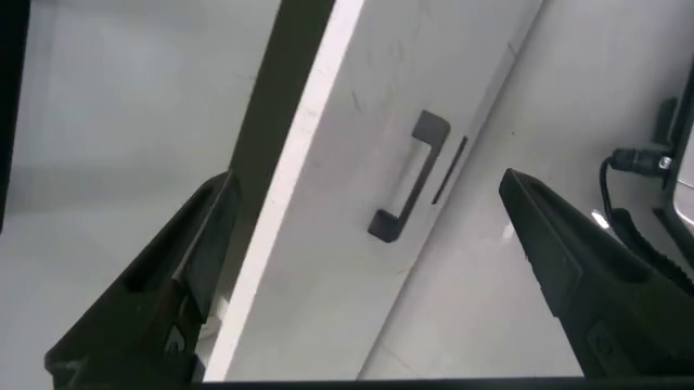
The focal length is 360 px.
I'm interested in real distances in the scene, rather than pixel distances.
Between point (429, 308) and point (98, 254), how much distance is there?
656 mm

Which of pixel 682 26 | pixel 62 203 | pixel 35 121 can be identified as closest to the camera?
pixel 35 121

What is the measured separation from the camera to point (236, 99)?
0.196 metres

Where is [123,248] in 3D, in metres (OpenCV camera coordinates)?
(-0.115, 0.027, 0.187)

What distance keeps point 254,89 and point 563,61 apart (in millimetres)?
593

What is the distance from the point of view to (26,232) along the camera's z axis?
0.497 ft

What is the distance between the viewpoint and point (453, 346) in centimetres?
70.8

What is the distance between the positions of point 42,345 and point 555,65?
724mm

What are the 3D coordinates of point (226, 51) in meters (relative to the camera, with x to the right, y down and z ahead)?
(-0.058, -0.074, 0.179)

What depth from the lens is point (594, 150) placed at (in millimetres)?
562

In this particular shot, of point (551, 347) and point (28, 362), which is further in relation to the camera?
point (551, 347)

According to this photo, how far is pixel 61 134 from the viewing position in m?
0.144

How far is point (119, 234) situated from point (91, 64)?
8.5cm

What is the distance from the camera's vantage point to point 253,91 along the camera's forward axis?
20.2cm

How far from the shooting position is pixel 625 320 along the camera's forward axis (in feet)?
0.229

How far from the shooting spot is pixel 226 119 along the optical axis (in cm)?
19.7

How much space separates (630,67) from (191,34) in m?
0.638

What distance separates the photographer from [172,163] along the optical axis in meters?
0.185

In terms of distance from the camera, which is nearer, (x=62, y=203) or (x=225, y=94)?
(x=62, y=203)

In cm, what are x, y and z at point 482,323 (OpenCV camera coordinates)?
(27.5, 24.6, 68.4)

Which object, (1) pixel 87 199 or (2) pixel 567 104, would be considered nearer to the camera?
(1) pixel 87 199

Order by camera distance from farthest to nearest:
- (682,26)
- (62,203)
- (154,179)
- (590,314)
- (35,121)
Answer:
(682,26)
(154,179)
(62,203)
(35,121)
(590,314)

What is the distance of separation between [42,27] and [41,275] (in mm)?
110
